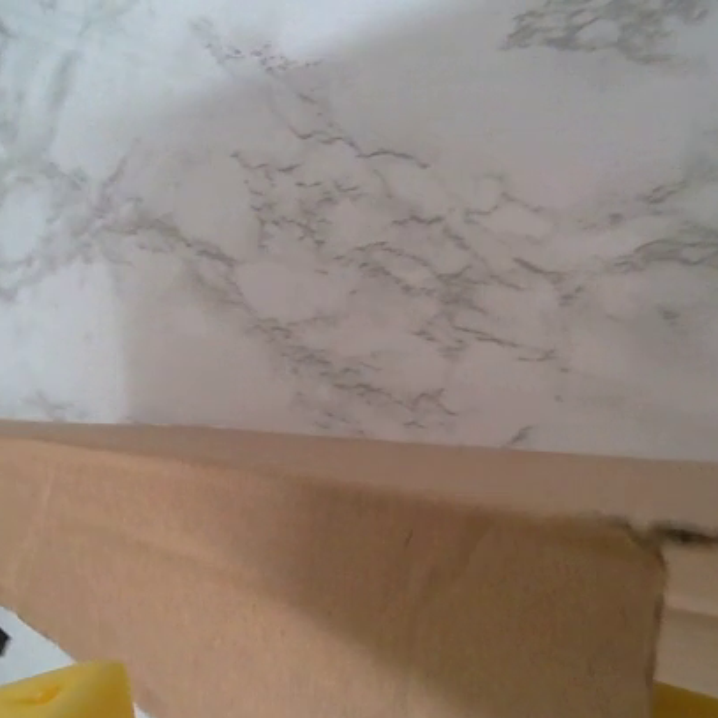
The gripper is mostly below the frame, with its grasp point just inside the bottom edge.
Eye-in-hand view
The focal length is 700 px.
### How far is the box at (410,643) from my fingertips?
0.5 in.

